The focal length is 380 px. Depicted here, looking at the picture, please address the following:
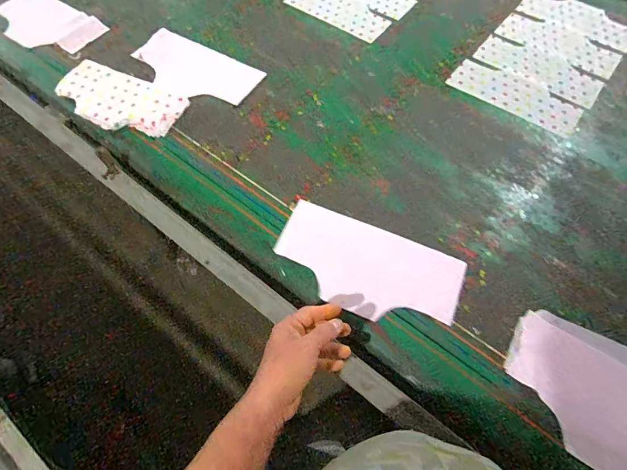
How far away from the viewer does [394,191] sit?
0.751 meters

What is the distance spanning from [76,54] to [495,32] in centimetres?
109.1

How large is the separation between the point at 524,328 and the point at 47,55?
4.086ft

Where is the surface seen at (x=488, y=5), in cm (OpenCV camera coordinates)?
(49.3, -64.4, 105.5)

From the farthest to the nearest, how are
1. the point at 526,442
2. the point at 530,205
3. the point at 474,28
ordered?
1. the point at 474,28
2. the point at 530,205
3. the point at 526,442

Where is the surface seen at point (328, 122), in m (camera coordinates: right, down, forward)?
(0.034, -0.250, 0.832)

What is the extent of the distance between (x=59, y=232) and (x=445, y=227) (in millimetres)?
809

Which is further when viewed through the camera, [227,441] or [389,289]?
[389,289]

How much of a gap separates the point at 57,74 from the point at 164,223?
1.793 ft

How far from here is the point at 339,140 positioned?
803 millimetres

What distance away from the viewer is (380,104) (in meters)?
0.853

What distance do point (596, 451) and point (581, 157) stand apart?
558 mm

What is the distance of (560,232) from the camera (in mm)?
704

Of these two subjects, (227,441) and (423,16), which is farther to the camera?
(423,16)

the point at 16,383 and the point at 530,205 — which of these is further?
the point at 530,205

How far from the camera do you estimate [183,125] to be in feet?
2.704

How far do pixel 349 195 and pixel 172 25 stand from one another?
0.698 m

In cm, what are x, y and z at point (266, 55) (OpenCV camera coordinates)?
(-11.8, -45.4, 94.8)

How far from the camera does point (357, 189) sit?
29.65 inches

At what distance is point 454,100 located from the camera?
86.4 cm

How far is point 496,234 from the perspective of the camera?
70.5 cm

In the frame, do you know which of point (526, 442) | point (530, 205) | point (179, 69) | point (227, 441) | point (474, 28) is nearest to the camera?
point (227, 441)

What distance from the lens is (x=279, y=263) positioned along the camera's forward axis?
2.218 feet
